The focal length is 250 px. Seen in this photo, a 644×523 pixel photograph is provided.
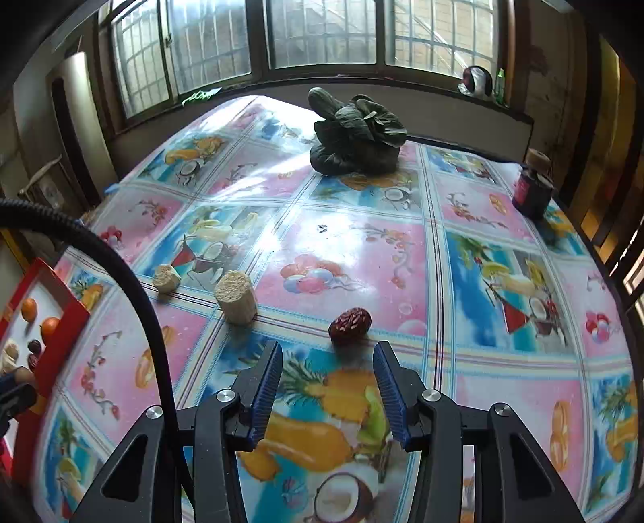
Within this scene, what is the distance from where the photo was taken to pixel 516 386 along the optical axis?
0.12m

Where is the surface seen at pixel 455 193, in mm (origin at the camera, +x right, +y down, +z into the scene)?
(173, -122, 278)

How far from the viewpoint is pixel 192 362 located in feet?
0.48

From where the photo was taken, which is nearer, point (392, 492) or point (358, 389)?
point (392, 492)

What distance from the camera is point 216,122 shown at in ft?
1.16

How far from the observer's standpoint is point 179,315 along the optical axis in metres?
0.17

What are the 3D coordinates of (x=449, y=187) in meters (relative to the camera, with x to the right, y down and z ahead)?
(0.171, -0.134, 0.287)

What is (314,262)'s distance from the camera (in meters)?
0.20

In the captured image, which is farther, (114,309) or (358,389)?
(114,309)

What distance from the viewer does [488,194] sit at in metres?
0.28

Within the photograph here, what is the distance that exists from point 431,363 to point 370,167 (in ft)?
0.86

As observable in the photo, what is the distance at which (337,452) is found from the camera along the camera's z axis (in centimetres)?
11.1

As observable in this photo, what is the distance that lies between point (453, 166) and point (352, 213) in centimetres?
24.5

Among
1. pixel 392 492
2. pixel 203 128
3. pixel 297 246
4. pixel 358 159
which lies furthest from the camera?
pixel 203 128

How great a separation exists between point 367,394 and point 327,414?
0.03 meters

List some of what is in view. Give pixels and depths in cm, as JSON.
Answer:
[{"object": "tablecloth", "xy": [483, 402], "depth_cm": 11.9}]

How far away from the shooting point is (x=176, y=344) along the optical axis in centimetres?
15.5

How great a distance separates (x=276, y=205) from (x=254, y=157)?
0.14 m
